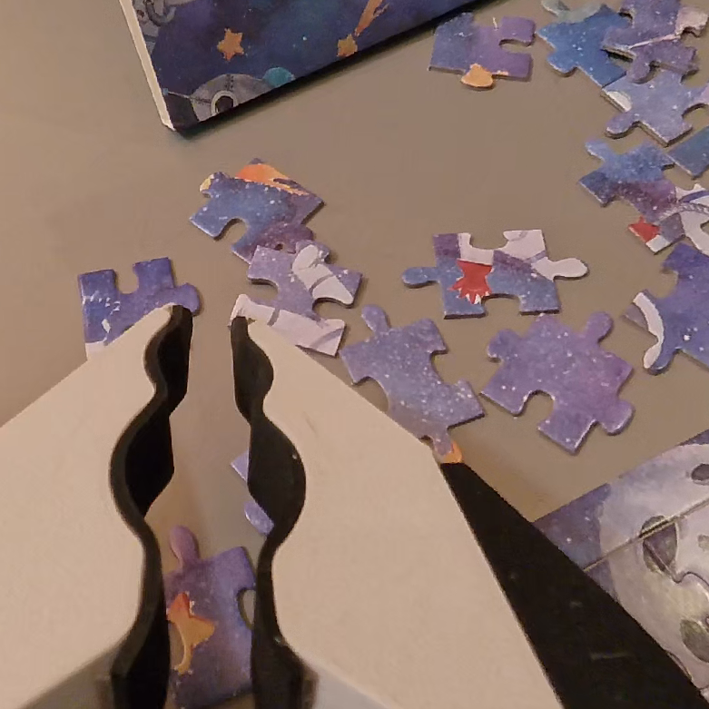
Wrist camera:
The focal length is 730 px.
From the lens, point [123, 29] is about 0.25 m away.
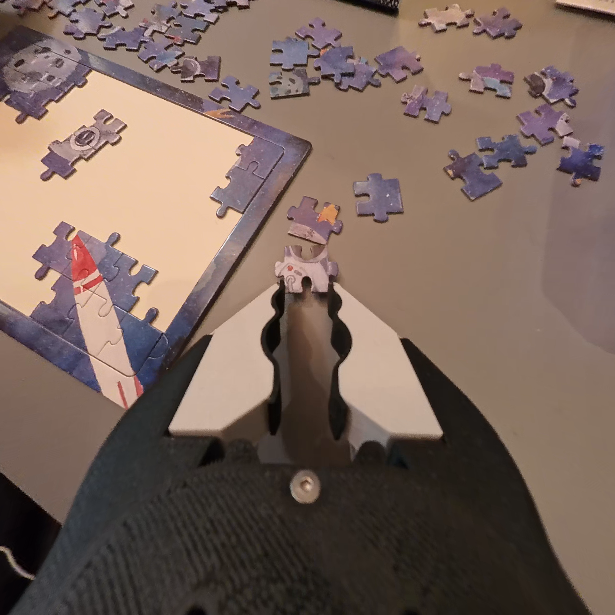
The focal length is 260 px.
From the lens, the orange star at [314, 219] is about 0.18 m away.
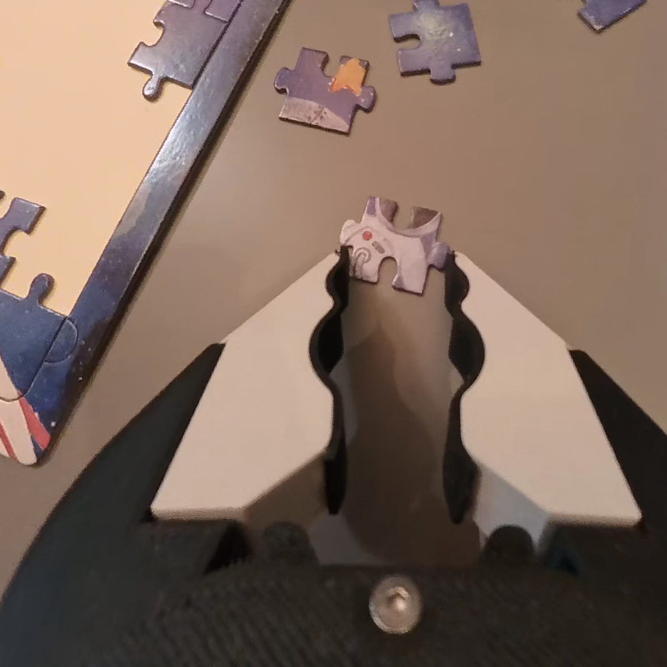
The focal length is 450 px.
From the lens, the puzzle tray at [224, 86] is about 0.17 m away.
